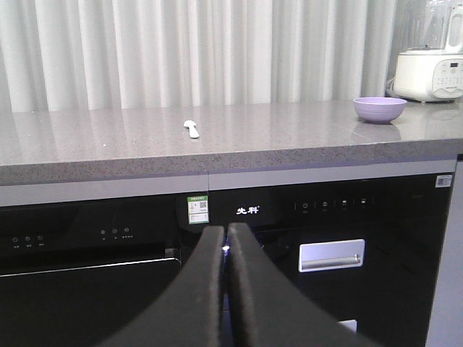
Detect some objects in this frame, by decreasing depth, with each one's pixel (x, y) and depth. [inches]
- white blender: [429, 68], 47.5 in
- white spoon: [190, 124], 37.4 in
- purple bowl: [381, 110], 37.3 in
- black built-in appliance: [367, 252], 33.5 in
- black built-in appliance: [89, 273], 30.0 in

